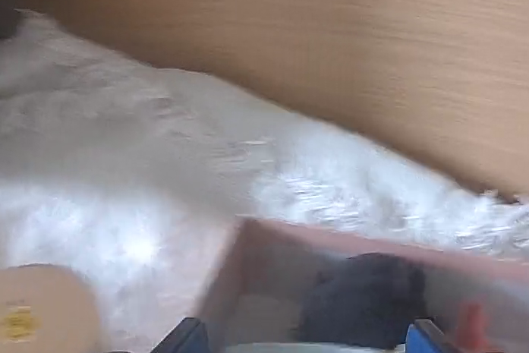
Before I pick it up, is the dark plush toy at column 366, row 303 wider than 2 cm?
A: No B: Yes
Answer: B: Yes
